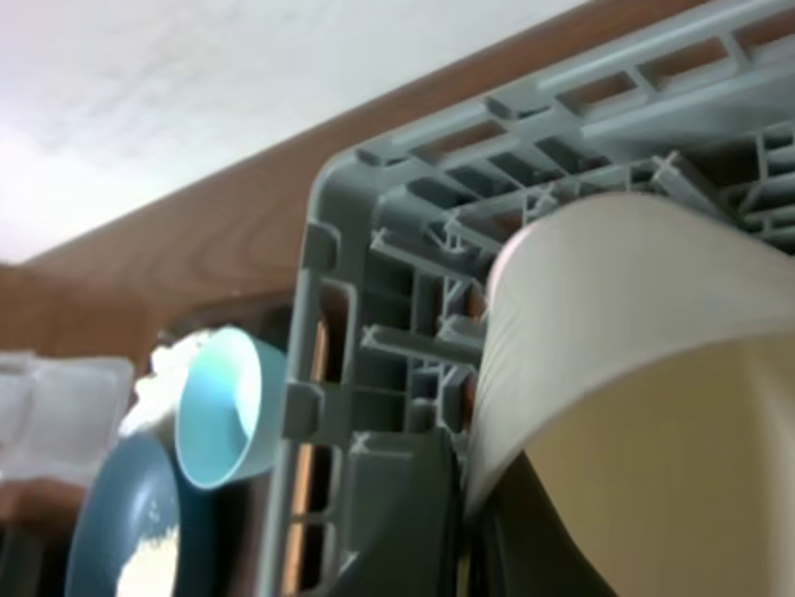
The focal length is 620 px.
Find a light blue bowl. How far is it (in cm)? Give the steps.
Location: (231, 400)
Opposite edges: (222, 483), (238, 330)
Span in pixels = sqrt((238 - 222)**2 + (483 - 330)**2) = 154 px
Physical span ~ 11.5 cm
Depth = focal length * physical span / span in pixels = 620 * 11.5 / 154 = 46.3 cm
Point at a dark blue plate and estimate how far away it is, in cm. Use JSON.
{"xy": [143, 500], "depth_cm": 58.2}
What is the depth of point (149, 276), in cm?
74.3
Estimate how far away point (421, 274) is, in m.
0.415
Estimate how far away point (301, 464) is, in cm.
33.8
